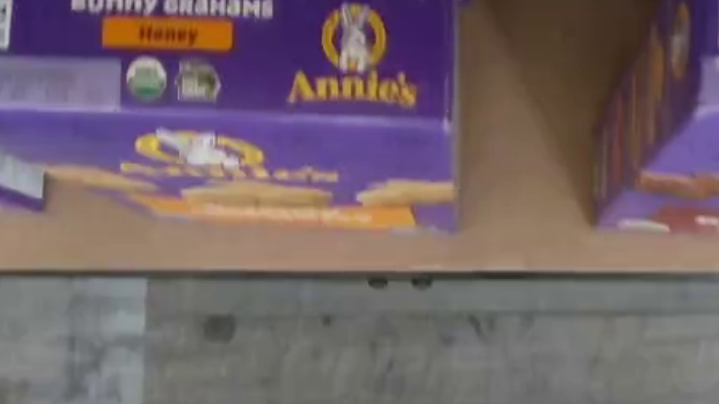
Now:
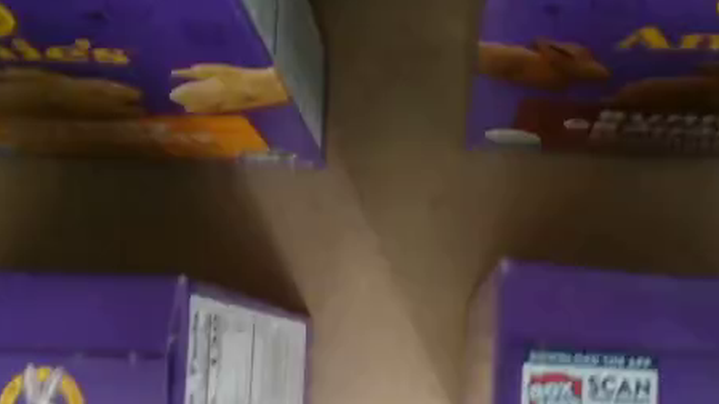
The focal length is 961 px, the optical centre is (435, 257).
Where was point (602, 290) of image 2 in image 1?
out of view
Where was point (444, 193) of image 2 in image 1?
[575, 23]
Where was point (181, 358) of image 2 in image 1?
[452, 4]
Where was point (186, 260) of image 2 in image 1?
hidden
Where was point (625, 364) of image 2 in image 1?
out of view
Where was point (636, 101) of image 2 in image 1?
out of view
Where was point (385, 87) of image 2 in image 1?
out of view
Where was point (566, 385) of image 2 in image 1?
out of view
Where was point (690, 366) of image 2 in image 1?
out of view
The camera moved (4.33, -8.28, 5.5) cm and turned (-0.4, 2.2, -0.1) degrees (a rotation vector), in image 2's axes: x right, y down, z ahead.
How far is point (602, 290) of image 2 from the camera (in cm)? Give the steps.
Same point in image 1: out of view, so can't triangulate
Depth by eye ≈ 18.1 cm
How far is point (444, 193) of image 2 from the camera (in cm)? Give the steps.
Same point in image 1: (575, 23)
Lens distortion: small
Corrected for the turn = (575, 23) rotated by (0.4, -2.2, 0.1) degrees = (538, 17)
Shift in y = 17 - 193 = -176 px
Pixels from centre = 17 - 257 = -240 px
Depth = (focal length * move down - pixels from centre * move ahead) / shift = (961 * (-8.28) - (-240) * 5.5) / (-176) = (-7957.08 - (-1320)) / (-176) = -6637.08 / (-176) = 37.7 cm
